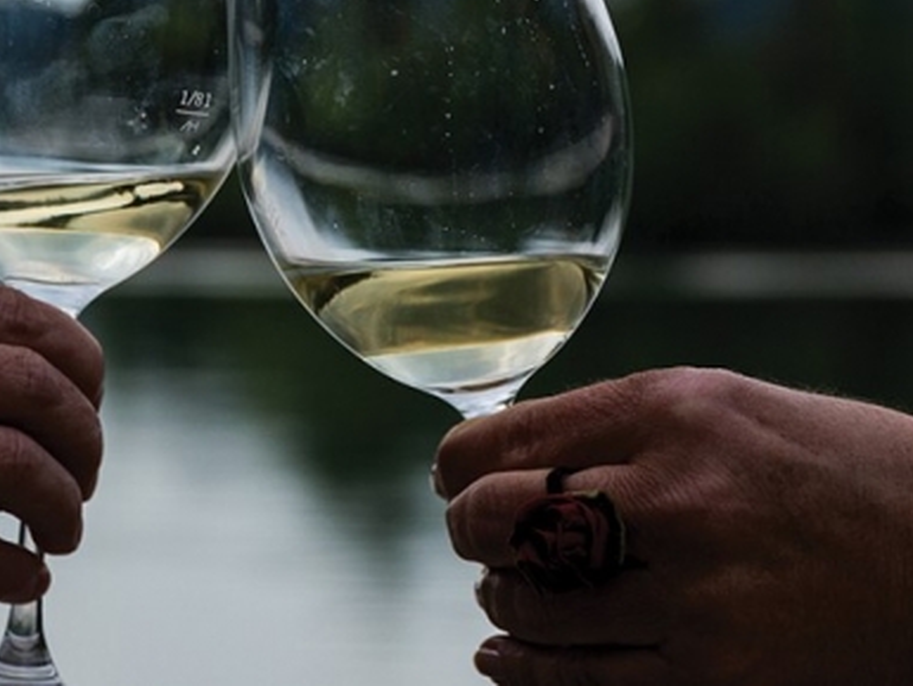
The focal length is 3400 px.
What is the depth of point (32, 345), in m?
0.802
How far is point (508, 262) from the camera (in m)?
0.732
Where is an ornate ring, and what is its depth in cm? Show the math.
Pixel: (567, 537)
Edges: (518, 563), (620, 513)
Size in the image = √((620 - 518)² + (563 - 513)²) = 114 px
Real size ≈ 2.5 cm
Depth = focal length · real size / size in the image = 3400 · 2.5 / 114 = 74.6 cm
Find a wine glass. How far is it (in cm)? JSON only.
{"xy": [428, 93], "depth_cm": 72.9}
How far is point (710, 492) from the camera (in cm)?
74.6
